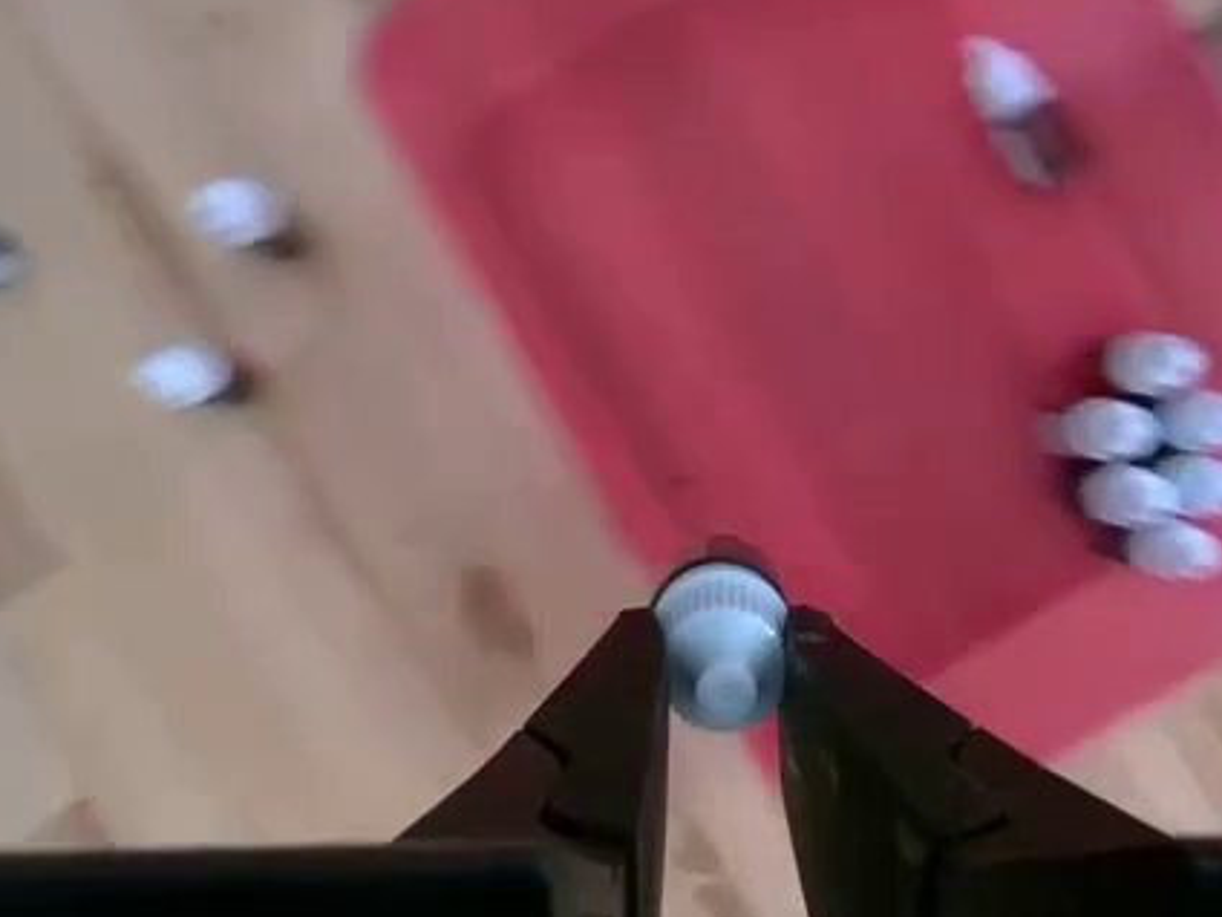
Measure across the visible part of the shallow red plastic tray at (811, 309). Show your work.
True size ≈ 19.8 cm
Edge pixels: (589, 462), (1214, 97)
Size in pixels = √((1214 − 589)² + (462 − 97)²) = 724 px
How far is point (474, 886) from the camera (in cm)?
3.5
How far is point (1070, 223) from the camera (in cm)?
29.5
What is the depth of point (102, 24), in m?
0.306
